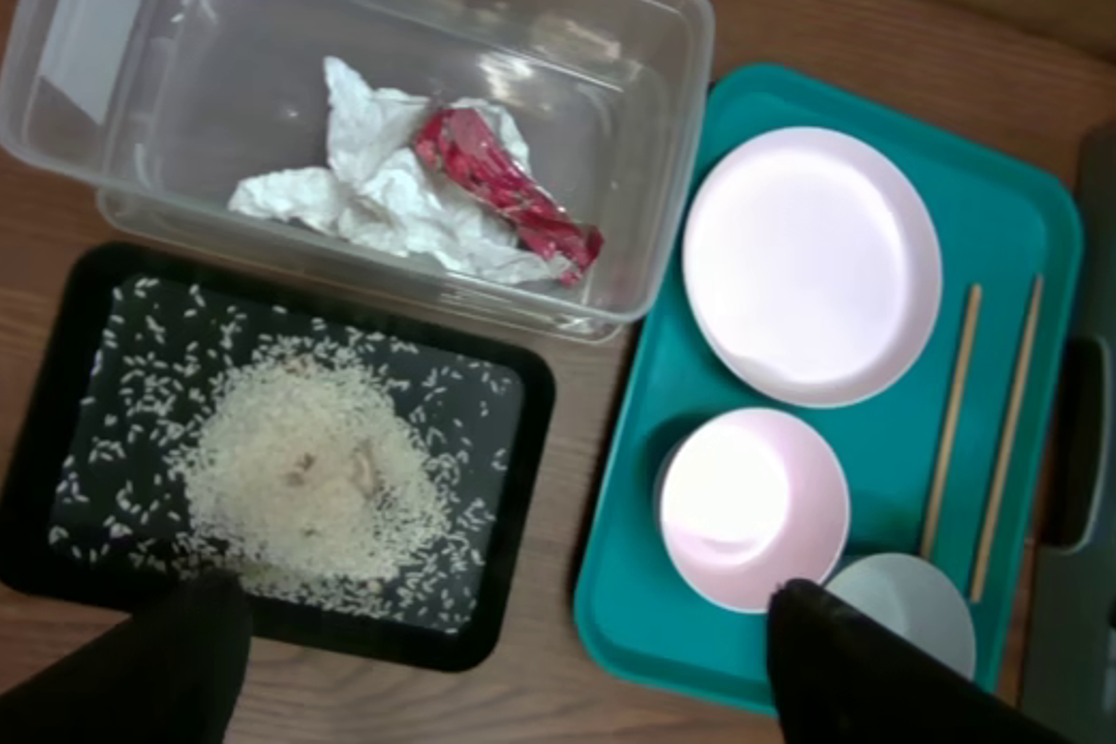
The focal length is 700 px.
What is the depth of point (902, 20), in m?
0.51
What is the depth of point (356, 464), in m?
0.42
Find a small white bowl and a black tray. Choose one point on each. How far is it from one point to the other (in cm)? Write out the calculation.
Small white bowl: pixel (812, 258), depth ≈ 47.8 cm
Black tray: pixel (35, 569), depth ≈ 38.1 cm
Gap across the image ≈ 50.6 cm
Depth gap = 47.8 - 38.1 = 9.7 cm
Distance = √(gap across the image² + depth gap²) = √(50.6² + 9.7²) = 51.5 cm
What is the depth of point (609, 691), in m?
0.44
